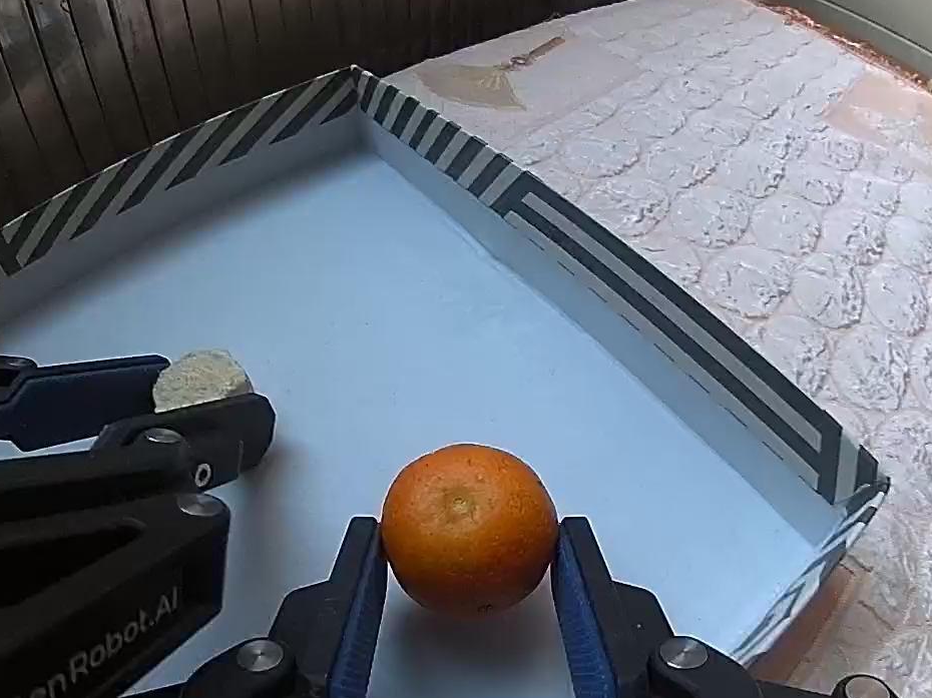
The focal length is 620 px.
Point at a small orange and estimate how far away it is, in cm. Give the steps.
Position in the image: (466, 518)
Opposite edges: (442, 448), (496, 609)
Span in the image = √((496 - 442)² + (609 - 448)²) = 170 px
Physical span ≈ 3.3 cm
Distance from the camera = focal length × physical span / span in the image = 620 × 3.3 / 170 = 12.0 cm
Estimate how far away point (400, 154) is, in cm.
21.6
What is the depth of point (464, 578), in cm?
10.7
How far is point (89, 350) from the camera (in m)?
0.176
